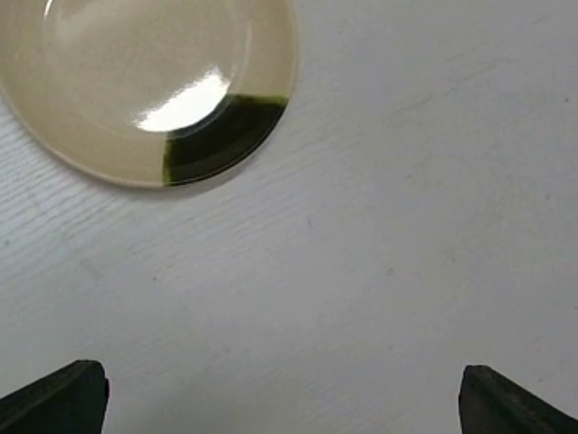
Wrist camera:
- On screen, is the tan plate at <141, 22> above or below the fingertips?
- Above
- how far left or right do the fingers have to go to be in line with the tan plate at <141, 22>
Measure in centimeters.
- 8 centimeters to the left
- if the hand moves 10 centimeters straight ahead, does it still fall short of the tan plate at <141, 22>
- Yes
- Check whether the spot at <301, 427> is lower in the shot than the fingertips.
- Yes
